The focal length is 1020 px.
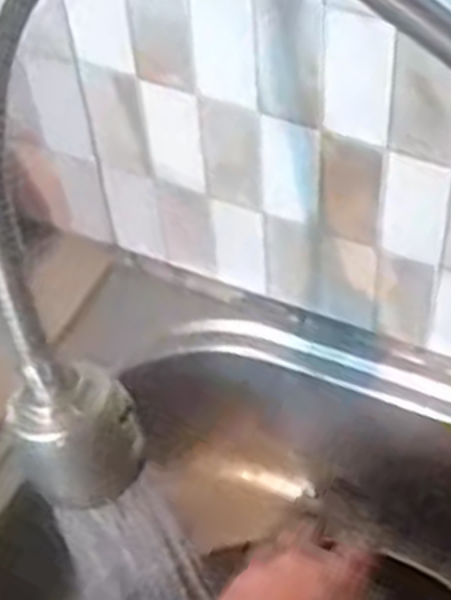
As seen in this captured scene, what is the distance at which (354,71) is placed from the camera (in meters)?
0.518

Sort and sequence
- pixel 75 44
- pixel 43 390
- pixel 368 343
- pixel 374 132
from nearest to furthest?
pixel 43 390
pixel 374 132
pixel 75 44
pixel 368 343

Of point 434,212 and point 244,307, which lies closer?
point 434,212

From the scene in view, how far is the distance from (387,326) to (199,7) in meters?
0.225

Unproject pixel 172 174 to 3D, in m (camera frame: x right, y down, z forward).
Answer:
(-0.032, -0.077, 0.648)

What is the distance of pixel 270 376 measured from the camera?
74.4 centimetres

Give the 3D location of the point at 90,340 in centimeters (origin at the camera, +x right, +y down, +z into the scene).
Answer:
(-8.8, 2.7, 68.0)

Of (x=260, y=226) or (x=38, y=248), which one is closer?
(x=260, y=226)

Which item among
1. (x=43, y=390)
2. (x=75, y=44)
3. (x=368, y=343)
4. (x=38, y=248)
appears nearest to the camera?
(x=43, y=390)

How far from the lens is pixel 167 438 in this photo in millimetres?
752

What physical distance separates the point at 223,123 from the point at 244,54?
52mm

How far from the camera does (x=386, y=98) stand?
20.53 inches

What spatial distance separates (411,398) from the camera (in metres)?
0.676

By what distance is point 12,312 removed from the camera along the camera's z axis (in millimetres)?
389

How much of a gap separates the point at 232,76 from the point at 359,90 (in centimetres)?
7.5

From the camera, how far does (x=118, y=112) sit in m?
0.632

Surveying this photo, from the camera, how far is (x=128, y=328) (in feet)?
2.271

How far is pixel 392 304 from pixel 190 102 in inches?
6.71

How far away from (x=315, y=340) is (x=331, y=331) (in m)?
0.016

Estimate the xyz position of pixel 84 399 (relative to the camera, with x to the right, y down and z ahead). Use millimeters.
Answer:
(-57, 41, 418)

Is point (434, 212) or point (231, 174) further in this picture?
point (231, 174)

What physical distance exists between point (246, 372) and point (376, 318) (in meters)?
0.133

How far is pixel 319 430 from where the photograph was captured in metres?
0.749
